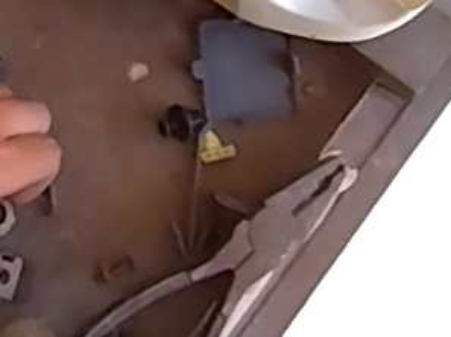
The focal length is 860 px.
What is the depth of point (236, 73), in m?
0.443
